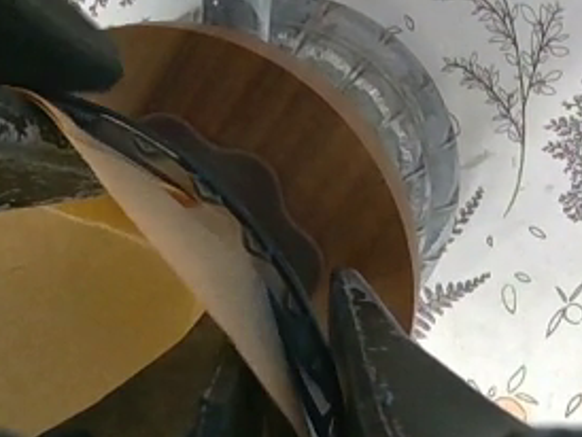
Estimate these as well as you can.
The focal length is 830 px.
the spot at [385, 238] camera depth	0.15 m.
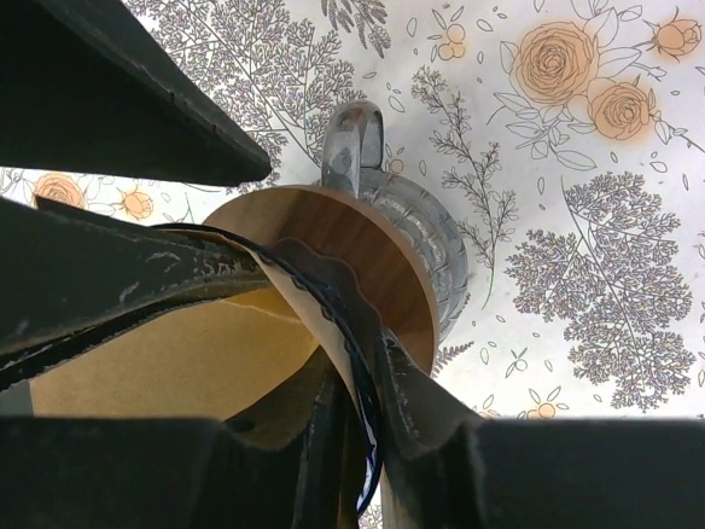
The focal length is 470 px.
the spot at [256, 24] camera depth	0.26 m.
